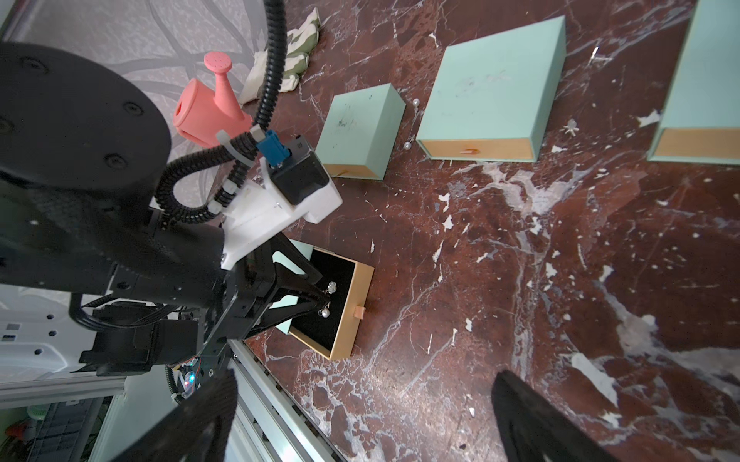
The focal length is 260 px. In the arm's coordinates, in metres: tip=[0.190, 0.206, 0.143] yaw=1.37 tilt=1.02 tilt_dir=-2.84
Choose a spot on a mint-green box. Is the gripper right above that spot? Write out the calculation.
Mint-green box: at (366, 112)
Going straight down, the gripper lands at: (473, 362)
Error right in the image ≈ -0.070 m
Error up in the image ≈ 0.235 m
Image right, in the arm's axes = (cos(yaw), sin(yaw)) = (cos(1.37), sin(1.37)) = (0.199, 0.980)
Image up, in the arm's axes = (-sin(yaw), cos(yaw)) = (-0.980, 0.199)
Move = error right × image right + error up × image up = -0.070 × (0.199, 0.980) + 0.235 × (-0.980, 0.199) = (-0.244, -0.022) m
Goal = tip + move = (0.190, 0.206) + (-0.244, -0.022) = (-0.054, 0.184) m
Distance to move = √((-0.244)² + (-0.022)²) = 0.245 m
Lined up (within 0.02 m)? 0.245 ≥ 0.02, so no
